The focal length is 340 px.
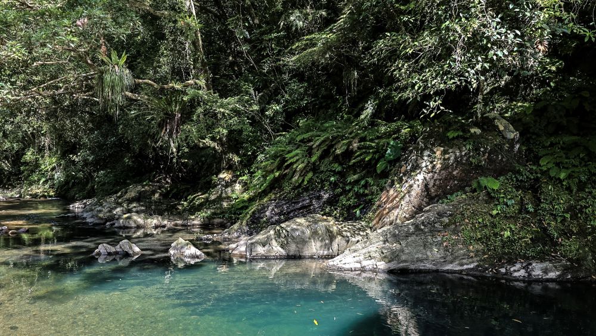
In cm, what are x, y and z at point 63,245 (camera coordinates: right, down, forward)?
(-571, 189, 833)

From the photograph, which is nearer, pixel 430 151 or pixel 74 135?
pixel 430 151

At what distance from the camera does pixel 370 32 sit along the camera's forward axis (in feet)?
32.8

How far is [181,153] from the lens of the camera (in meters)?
14.0

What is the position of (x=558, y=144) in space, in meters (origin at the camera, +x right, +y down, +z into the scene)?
(4.99, -0.45, 6.57)

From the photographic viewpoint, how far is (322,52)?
10.1 m

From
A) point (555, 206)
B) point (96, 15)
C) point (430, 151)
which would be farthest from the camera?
point (96, 15)

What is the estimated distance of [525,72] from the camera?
177 inches

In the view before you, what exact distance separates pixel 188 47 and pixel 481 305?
1140cm

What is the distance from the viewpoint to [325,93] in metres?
12.6

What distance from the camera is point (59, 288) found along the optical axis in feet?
17.0

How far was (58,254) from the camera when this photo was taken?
739 centimetres

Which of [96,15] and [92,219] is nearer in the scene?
[96,15]

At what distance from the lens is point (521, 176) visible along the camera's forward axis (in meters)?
6.52

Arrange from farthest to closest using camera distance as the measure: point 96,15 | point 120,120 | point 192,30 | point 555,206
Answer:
point 120,120, point 192,30, point 96,15, point 555,206

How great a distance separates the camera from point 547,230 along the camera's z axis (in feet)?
18.9

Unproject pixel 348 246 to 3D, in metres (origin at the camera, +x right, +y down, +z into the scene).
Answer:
(1.04, 1.62, 7.06)

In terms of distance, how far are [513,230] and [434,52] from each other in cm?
363

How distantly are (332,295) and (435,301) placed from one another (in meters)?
1.38

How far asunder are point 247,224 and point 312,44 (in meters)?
6.03

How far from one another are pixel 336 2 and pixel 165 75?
6.67 meters

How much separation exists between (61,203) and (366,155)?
17.6m

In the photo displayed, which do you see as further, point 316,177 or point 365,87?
point 365,87
